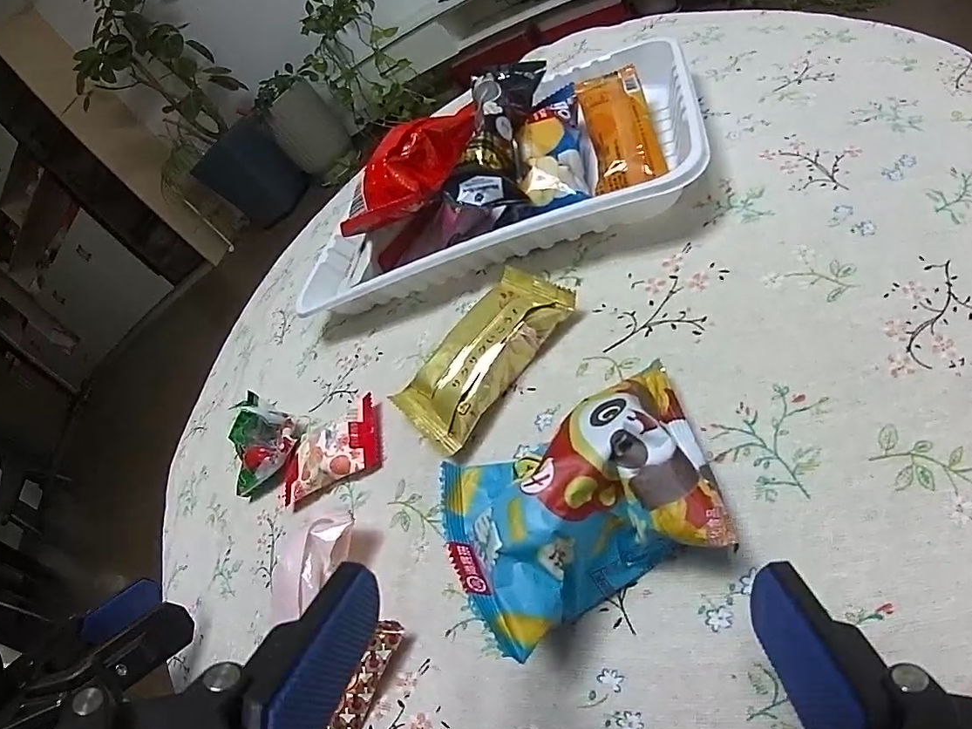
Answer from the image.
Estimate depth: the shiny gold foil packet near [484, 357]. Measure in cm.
about 21.7 centimetres

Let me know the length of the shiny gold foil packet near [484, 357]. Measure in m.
about 0.085 metres

